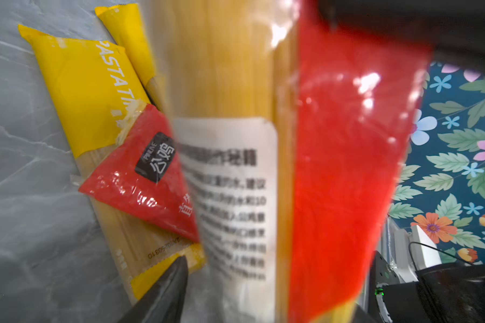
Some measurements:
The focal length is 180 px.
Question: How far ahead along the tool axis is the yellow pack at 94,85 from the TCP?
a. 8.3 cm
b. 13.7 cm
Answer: b

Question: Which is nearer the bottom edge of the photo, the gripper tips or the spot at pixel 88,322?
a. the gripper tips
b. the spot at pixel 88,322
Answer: b

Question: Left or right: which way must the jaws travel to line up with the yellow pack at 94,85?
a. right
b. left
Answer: b

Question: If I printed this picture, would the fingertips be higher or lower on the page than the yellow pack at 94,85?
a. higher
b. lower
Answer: b

